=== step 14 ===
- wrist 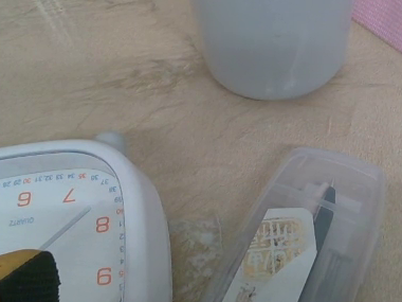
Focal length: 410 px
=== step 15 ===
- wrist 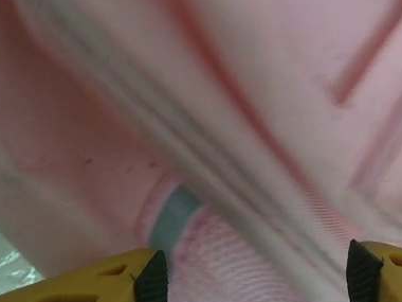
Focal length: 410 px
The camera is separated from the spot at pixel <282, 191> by 4.5 inches.
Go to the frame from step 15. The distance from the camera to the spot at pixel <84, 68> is 3.7 inches.
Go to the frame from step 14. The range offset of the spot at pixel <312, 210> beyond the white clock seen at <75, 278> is 1.0 inches.
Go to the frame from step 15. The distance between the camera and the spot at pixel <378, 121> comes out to 5.3 inches.
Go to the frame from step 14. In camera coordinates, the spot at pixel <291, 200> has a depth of 6.6 inches.
